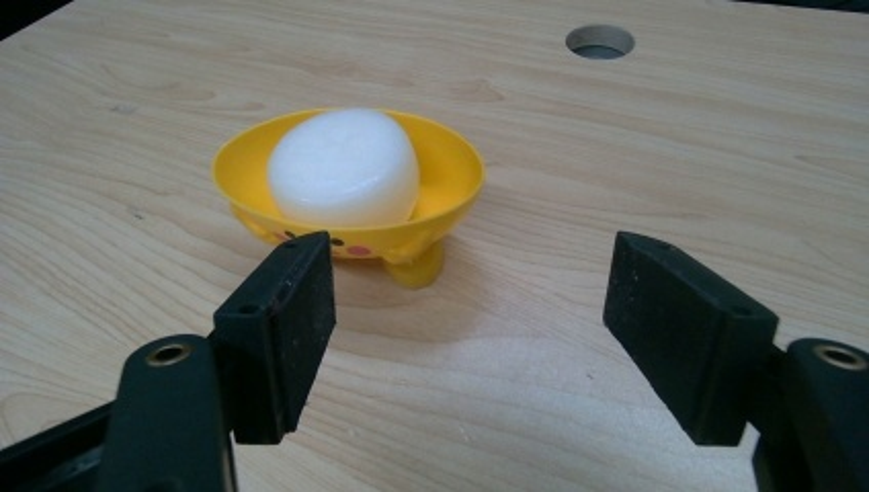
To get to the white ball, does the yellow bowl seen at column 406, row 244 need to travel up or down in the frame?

up

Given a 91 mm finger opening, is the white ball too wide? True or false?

false

